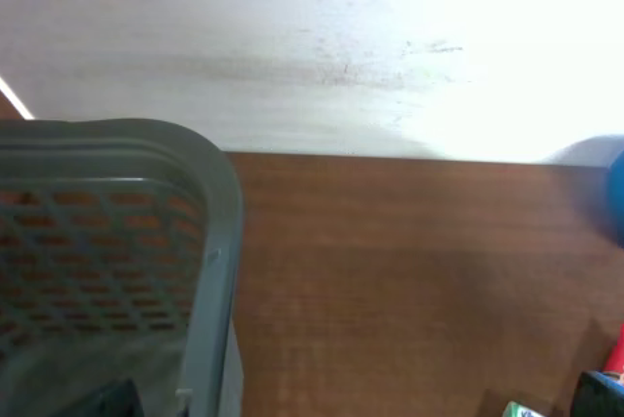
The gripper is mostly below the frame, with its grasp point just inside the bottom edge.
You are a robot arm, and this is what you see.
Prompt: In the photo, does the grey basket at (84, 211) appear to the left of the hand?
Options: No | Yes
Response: Yes

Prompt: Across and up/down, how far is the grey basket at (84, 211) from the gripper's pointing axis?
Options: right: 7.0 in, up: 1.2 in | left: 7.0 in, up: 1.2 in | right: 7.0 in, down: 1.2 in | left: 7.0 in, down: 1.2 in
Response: left: 7.0 in, down: 1.2 in

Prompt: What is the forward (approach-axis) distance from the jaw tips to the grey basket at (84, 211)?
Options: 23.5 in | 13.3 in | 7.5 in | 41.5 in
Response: 7.5 in

